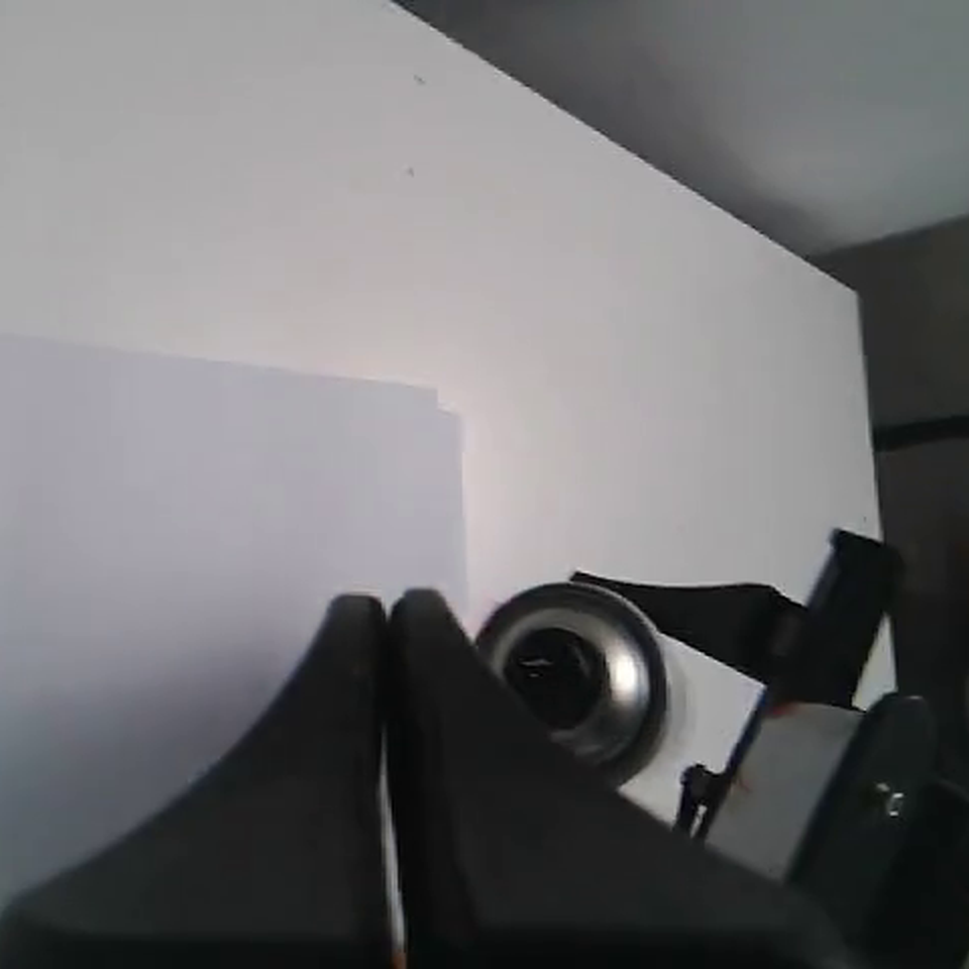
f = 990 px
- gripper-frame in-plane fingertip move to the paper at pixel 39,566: left 11 cm / down 8 cm
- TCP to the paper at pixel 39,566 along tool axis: 18 cm
